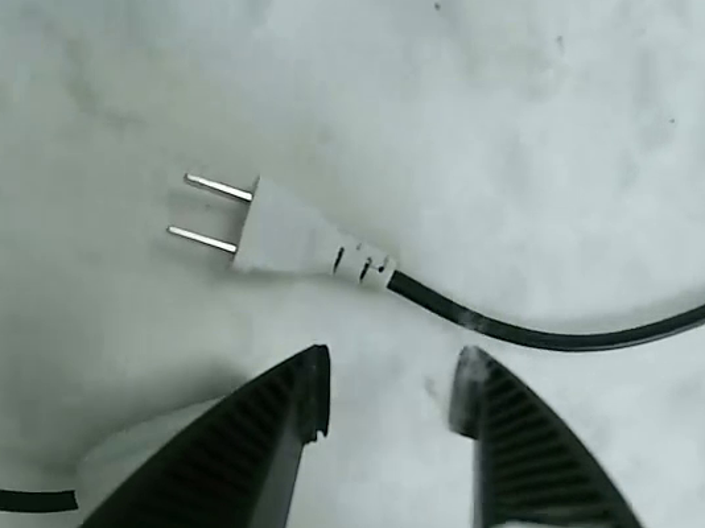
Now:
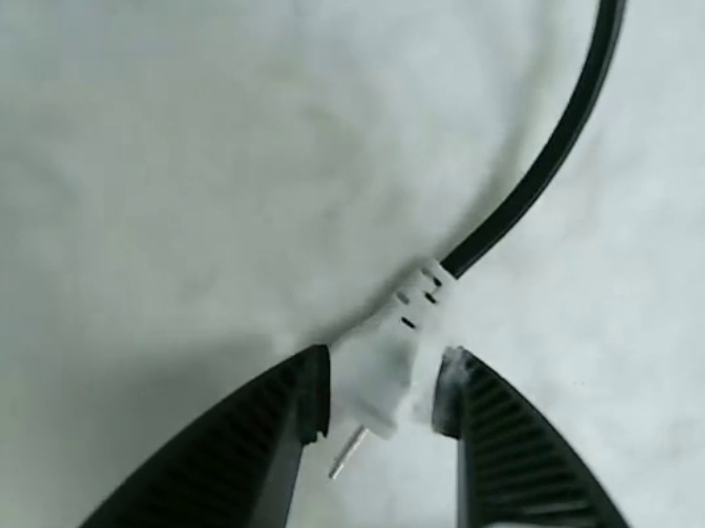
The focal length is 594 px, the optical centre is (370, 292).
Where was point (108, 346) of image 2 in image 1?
out of view
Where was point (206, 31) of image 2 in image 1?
out of view
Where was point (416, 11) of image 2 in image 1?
out of view
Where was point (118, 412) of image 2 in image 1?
out of view
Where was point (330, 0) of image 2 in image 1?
out of view
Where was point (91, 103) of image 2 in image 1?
out of view
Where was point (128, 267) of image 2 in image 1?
out of view
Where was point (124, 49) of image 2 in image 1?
out of view
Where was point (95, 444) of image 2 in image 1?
out of view
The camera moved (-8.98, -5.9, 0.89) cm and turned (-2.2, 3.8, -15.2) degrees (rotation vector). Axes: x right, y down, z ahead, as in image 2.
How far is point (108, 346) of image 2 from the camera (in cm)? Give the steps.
Match in image 1: out of view, so can't triangulate
Depth by eye ≈ 14.2 cm
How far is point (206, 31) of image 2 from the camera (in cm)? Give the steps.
Match in image 1: out of view, so can't triangulate
Depth by eye ≈ 12.3 cm
